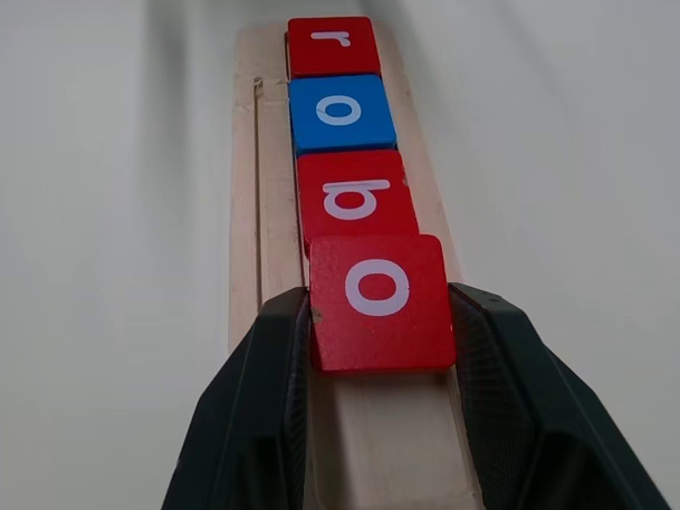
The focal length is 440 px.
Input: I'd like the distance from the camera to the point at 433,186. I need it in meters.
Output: Around 0.137 m.
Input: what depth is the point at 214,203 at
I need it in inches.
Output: Around 5.3 in.
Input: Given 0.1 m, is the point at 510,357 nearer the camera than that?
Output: Yes.
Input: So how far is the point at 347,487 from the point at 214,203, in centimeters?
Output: Around 8.7 cm.
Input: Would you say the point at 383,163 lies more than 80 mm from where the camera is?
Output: Yes.
